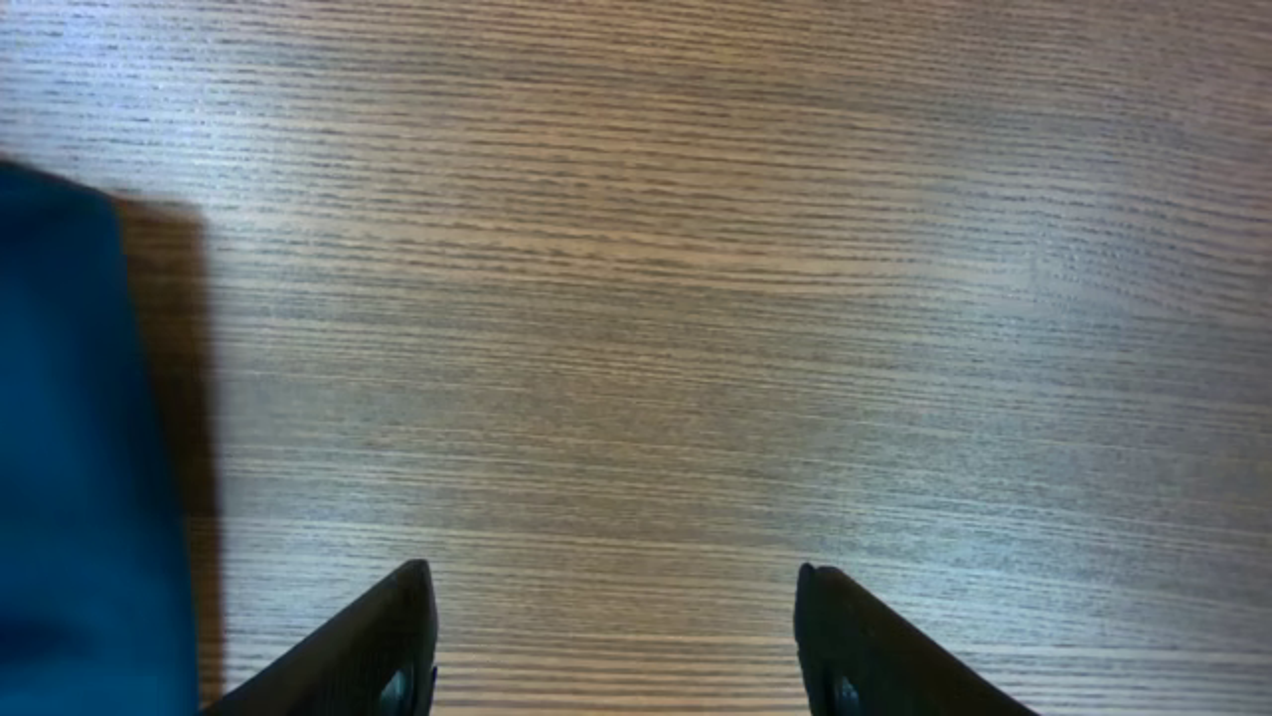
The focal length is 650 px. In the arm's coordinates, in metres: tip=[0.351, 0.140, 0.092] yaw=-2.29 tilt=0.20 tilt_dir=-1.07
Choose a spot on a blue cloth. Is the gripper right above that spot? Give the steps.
Blue cloth: pixel (94, 569)
Going straight down, the gripper lands at: (607, 392)
Gap right in the image: about -0.151 m
Gap up in the image: about -0.049 m
Image right, in the arm's axes = (cos(yaw), sin(yaw)) = (cos(-2.29), sin(-2.29)) = (-0.659, -0.752)
Image up, in the arm's axes = (-sin(yaw), cos(yaw)) = (0.752, -0.659)
Move = gap right * image right + gap up * image up = -0.151 * (-0.659, -0.752) + (-0.049) * (0.752, -0.659) = (0.063, 0.146) m
Target = tip + move = (0.351, 0.140) + (0.063, 0.146) = (0.414, 0.286) m
Length of the move = sqrt(0.063^2 + 0.146^2) = 0.159 m
Lined up (within 0.02 m)? 0.159 >= 0.02, so no
